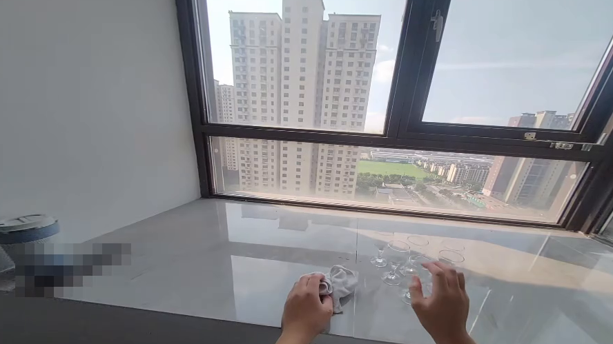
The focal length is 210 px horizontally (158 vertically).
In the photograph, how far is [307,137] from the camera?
1140 mm

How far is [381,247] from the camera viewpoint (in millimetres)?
563

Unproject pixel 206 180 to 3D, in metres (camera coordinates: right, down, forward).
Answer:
(-0.499, 0.061, 1.176)

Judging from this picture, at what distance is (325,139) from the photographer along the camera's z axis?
3.644 ft

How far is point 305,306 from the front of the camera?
37.7 centimetres

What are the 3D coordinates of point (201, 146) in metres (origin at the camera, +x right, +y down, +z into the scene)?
(-0.484, -0.155, 1.106)

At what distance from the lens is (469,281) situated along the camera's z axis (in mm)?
483

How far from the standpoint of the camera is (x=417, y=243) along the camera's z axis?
19.64 inches

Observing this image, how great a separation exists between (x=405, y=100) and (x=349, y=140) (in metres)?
0.345

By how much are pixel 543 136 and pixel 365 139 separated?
0.736 m

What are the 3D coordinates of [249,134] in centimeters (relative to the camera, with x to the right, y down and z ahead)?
(-27.9, -25.1, 115.4)

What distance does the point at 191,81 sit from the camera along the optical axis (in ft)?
3.293

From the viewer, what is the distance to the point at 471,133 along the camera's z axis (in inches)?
36.21

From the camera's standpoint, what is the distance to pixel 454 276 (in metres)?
0.313
